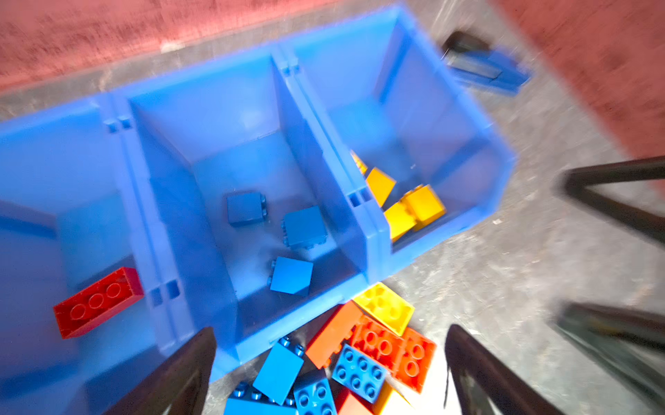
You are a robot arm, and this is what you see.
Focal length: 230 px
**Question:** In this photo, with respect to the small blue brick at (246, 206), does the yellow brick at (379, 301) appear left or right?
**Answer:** right

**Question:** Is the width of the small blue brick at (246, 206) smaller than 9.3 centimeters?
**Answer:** yes

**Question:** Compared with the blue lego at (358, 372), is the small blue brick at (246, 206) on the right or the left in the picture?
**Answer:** left

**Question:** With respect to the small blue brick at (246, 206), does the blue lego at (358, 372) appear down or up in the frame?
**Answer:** down

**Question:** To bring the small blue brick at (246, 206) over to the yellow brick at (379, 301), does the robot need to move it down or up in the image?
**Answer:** down

